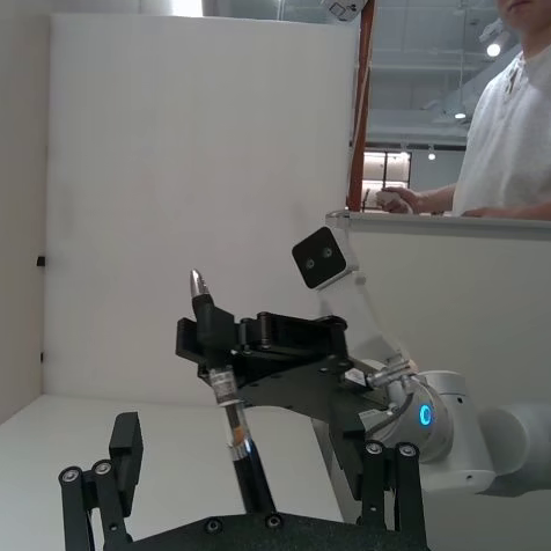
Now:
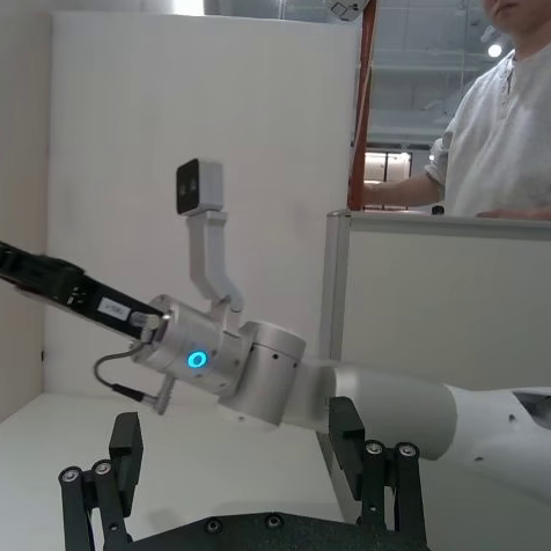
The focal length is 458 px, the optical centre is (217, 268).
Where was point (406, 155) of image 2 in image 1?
[406, 155]
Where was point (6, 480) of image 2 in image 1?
[6, 482]
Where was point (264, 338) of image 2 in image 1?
moved
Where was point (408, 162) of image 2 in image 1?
[407, 162]
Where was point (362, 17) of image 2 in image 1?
[361, 18]
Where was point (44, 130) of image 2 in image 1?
[43, 131]
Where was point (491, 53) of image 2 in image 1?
[490, 53]
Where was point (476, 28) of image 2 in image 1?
[474, 27]
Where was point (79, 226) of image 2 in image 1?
[78, 227]
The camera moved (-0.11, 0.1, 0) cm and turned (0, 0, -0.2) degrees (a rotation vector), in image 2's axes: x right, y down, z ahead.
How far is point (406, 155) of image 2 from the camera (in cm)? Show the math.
Match in image 1: (406, 155)
Lens distortion: small
Without the rotation = (406, 155) rotated by (0, 0, 0.2) degrees = (406, 156)
Parallax in y = 156 - 155 = 1 px, too small to triangulate
Depth ≈ 428.9 cm
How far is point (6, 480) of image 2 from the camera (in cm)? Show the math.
Match in image 1: (6, 482)
Lens distortion: small
Without the rotation = (6, 482) rotated by (0, 0, 0.2) degrees = (5, 481)
Parallax in x = 5 - 6 = -1 px, too small to triangulate
Depth ≈ 55.6 cm
